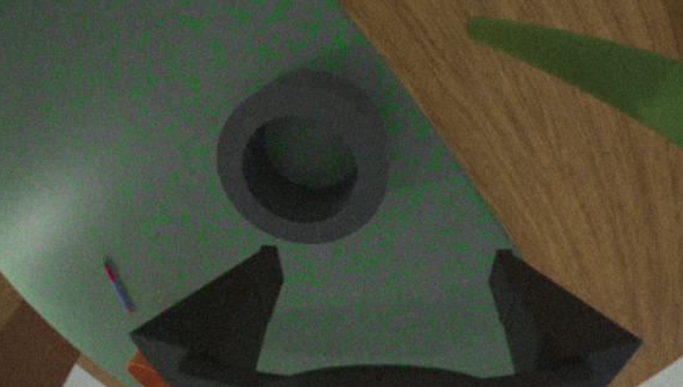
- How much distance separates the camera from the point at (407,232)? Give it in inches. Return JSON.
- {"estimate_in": 11.4}
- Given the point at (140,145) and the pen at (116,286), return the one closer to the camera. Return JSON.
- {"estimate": "point at (140,145)"}
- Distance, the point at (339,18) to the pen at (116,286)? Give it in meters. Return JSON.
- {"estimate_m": 0.424}
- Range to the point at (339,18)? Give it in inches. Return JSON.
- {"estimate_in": 8.1}
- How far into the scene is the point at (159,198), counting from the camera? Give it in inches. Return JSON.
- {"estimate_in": 11.8}
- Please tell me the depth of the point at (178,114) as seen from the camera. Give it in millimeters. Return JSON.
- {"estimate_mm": 253}
